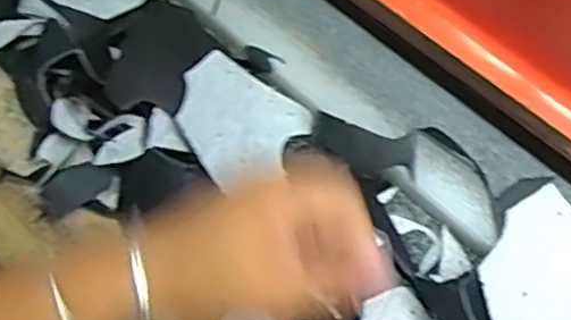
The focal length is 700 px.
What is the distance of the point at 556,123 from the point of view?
17.84 inches

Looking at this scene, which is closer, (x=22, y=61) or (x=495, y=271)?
(x=495, y=271)

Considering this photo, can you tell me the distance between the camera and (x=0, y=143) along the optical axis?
55.7 centimetres

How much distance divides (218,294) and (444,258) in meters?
0.211

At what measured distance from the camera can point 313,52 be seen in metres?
0.546

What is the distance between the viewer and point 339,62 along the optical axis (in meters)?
0.542

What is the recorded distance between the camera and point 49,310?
1.108ft

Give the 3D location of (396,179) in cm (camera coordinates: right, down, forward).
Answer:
(8.2, 1.4, 50.3)

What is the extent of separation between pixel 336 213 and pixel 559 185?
218 millimetres

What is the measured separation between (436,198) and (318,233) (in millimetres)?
176

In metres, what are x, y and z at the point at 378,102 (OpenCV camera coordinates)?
(0.072, -0.044, 0.523)

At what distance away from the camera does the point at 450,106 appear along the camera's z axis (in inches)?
20.26

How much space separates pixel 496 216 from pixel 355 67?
0.157 metres

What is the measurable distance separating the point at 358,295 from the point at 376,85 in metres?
0.157

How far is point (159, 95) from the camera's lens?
2.042 feet

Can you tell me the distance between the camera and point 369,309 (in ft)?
1.565

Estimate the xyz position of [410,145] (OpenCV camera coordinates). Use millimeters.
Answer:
(92, -11, 501)

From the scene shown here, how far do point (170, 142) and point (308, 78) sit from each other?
4.49 inches

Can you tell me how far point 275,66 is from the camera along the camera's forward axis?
544 millimetres
